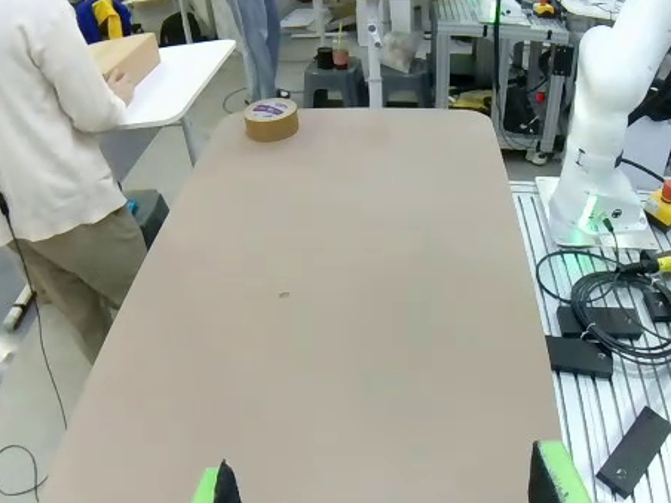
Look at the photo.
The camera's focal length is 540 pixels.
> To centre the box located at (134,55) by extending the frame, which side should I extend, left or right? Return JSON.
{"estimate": "left"}
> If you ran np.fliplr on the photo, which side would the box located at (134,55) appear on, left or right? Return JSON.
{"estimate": "right"}
